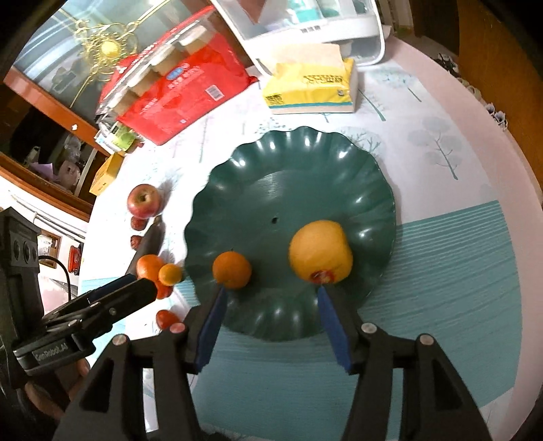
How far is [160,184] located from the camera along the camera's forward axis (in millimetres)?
373

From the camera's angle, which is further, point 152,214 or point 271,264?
point 152,214

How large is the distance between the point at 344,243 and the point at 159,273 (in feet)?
0.774

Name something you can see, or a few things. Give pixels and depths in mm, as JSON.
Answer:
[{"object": "yellow tissue pack", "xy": [311, 90], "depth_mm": 226}, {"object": "red package", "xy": [179, 91], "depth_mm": 314}]

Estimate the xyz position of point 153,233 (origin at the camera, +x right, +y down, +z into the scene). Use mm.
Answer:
(-194, -1, 300)

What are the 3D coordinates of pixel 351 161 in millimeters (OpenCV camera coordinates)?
(83, -76, 199)

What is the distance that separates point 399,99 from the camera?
8.48 inches

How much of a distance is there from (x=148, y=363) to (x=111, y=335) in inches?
16.88

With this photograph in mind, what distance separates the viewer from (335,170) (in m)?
0.212

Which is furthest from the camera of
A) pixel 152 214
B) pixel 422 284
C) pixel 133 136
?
pixel 133 136

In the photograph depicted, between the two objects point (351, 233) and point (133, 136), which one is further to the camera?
point (133, 136)

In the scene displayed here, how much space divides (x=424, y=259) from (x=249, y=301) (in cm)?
18.0

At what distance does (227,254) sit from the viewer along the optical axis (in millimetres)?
197

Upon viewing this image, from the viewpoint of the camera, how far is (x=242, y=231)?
0.241 meters

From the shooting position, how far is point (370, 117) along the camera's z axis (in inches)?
8.92

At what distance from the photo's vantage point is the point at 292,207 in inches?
8.79

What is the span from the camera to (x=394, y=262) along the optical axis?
0.553 feet

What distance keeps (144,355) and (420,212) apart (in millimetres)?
238
